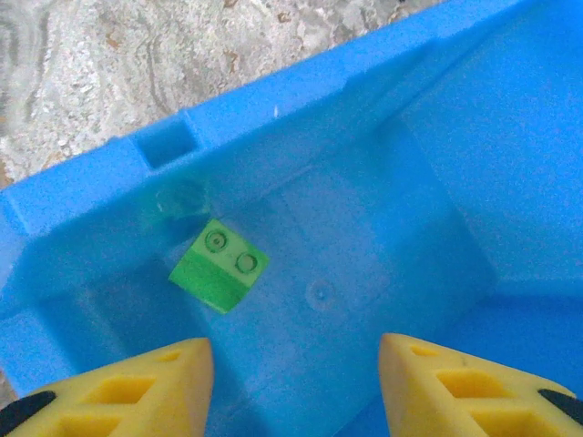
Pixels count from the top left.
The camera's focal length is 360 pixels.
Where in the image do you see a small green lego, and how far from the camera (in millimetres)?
(219, 266), 153 mm
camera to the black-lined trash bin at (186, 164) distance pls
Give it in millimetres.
There isn't a black-lined trash bin in this view.
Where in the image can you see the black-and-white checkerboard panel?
I'd need a view that shows the black-and-white checkerboard panel, and this one doesn't.
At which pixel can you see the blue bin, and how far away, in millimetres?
(83, 205), 68 mm
